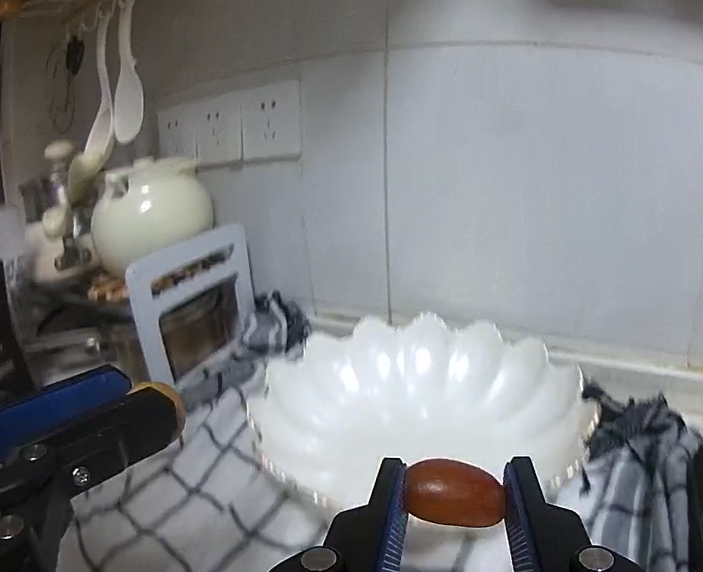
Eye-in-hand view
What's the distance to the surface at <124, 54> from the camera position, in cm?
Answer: approximately 47.3 cm
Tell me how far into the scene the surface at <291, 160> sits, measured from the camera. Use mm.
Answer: approximately 535 mm
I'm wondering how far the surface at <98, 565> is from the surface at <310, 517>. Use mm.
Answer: approximately 184 mm
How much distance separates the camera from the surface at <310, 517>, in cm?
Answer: approximately 32.3 cm
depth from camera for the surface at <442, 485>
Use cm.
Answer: approximately 9.8 cm
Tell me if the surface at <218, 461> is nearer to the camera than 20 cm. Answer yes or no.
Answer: no
